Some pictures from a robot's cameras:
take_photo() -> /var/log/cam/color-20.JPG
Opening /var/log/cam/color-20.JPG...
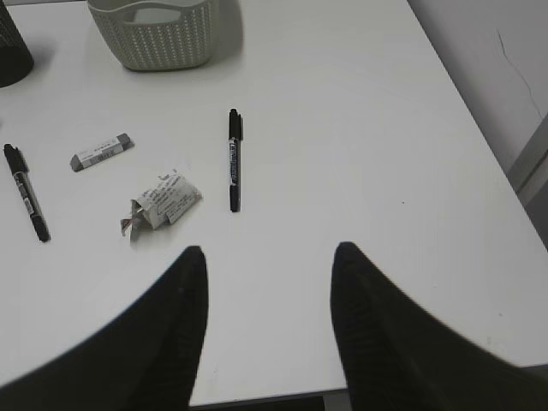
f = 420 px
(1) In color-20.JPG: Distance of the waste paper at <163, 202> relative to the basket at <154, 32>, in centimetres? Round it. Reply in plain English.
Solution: Between the basket at <154, 32> and the waste paper at <163, 202>, the distance is 22 cm.
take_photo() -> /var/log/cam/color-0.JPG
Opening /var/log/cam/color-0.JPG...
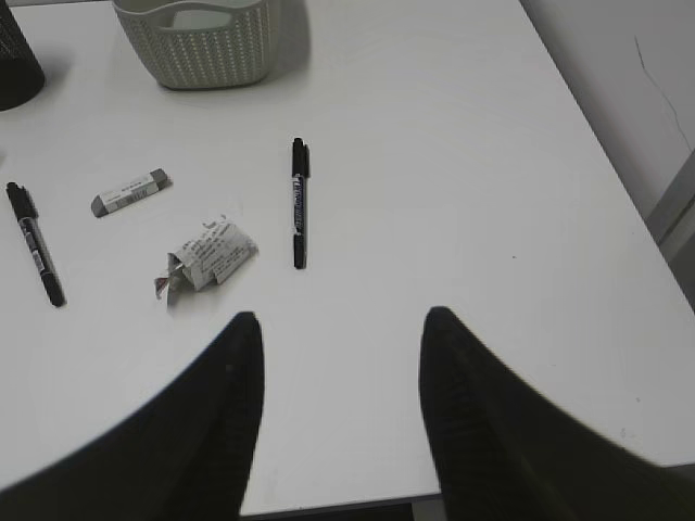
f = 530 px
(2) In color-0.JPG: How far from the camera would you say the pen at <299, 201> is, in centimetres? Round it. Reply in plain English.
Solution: Looking through the camera, the pen at <299, 201> is about 44 cm away.
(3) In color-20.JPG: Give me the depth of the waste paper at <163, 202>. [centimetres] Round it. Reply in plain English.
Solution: The photo places the waste paper at <163, 202> at a depth of 37 cm.
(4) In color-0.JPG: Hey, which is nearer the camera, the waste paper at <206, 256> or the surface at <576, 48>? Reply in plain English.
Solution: When the waste paper at <206, 256> and the surface at <576, 48> are compared by distance to the camera, the closer is the waste paper at <206, 256>.
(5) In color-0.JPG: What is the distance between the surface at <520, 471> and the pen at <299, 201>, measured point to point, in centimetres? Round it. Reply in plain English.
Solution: The real-world distance between the surface at <520, 471> and the pen at <299, 201> is approximately 38 cm.
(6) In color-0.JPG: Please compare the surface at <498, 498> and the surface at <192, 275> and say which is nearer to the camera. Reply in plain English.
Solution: Comparing the surface at <498, 498> and the surface at <192, 275>, the smaller distance from the camera belongs to the surface at <498, 498>.
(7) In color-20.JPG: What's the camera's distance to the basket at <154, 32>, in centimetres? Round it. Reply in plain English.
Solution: Looking through the camera, the basket at <154, 32> is about 48 cm away.
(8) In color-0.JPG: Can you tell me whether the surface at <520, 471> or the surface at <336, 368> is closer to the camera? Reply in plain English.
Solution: Between the surface at <336, 368> and the surface at <520, 471>, the nearer to the camera turns out to be the surface at <520, 471>.
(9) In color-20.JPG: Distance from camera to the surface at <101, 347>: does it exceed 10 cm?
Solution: No
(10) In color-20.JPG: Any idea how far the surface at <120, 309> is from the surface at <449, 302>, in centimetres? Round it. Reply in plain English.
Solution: The 3D distance between the surface at <120, 309> and the surface at <449, 302> comes to 27 cm.
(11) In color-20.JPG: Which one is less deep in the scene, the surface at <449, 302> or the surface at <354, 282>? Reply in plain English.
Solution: The surface at <449, 302> and the surface at <354, 282> differ in depth, and the closer of them is the surface at <354, 282>.
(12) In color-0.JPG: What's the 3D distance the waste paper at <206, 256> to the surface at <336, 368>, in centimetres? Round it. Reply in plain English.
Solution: The distance of the waste paper at <206, 256> from the surface at <336, 368> is about 12 cm.
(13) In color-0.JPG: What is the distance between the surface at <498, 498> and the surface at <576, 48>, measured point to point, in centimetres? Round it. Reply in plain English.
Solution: Measured in 3D, the distance from the surface at <498, 498> to the surface at <576, 48> is 59 cm.
